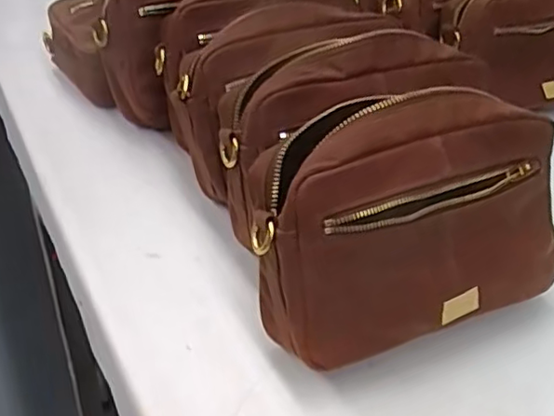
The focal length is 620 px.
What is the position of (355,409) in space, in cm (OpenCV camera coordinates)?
(4.4, 11.3, 35.1)

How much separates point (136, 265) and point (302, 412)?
6.03 inches

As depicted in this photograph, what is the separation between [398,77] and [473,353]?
0.182 meters

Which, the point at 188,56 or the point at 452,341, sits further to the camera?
the point at 188,56

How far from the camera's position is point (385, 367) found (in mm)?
370

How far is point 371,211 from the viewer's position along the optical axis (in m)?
0.317

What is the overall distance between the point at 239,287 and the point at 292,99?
0.132 metres

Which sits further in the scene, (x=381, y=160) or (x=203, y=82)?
(x=203, y=82)

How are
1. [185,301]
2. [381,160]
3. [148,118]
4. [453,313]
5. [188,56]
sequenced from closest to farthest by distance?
[381,160] → [453,313] → [185,301] → [188,56] → [148,118]

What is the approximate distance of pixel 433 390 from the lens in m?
0.370

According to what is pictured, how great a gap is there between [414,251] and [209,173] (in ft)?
0.572

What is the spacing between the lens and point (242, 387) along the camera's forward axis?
1.162ft

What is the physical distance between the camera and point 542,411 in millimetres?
375

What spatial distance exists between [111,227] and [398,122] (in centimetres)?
23.4

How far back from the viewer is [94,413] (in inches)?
46.34

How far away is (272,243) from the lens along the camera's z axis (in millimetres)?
328

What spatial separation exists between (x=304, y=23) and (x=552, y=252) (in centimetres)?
23.5

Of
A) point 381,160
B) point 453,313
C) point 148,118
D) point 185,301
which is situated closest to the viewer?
point 381,160

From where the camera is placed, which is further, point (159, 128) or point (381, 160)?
point (159, 128)

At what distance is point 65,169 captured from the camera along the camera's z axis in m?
0.514

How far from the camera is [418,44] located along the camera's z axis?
41.1cm

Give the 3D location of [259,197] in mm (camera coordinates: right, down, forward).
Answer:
(-10, -6, 345)

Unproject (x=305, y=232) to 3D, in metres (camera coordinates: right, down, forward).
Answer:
(0.015, 0.012, 0.315)
